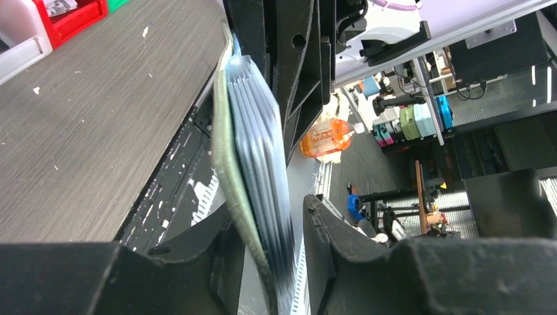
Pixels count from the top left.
How far is the fingertip position from the white bin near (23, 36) (millimetres)?
approx. 408 mm

